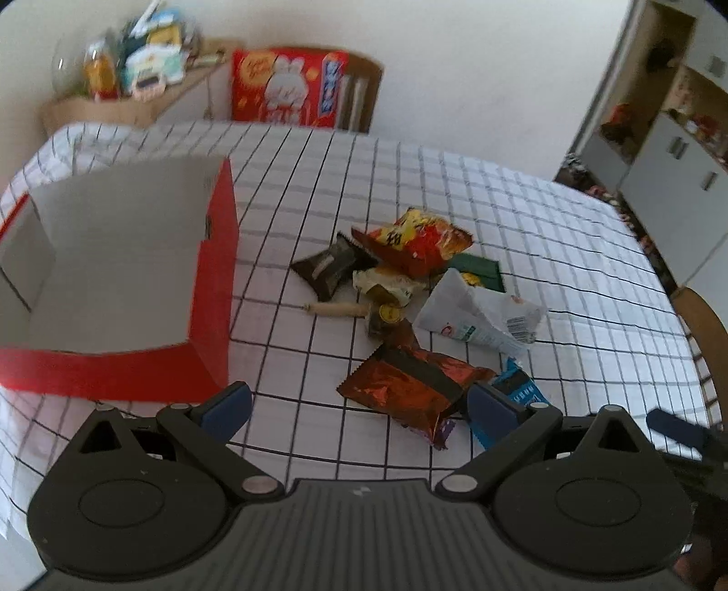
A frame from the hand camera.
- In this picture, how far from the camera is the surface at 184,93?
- 594 millimeters
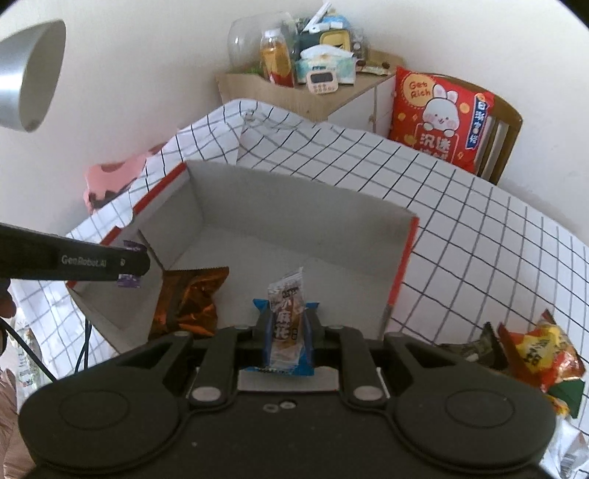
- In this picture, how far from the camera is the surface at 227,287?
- 313 millimeters
